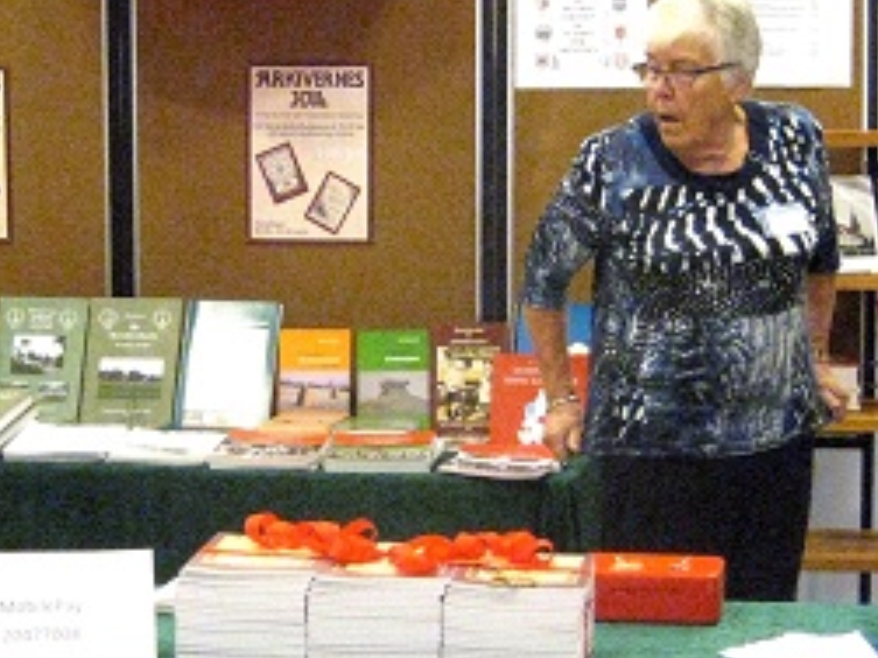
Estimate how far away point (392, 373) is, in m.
4.379
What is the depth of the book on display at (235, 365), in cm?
436.7
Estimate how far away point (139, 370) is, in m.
4.375
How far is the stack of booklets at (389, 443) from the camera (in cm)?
394.7
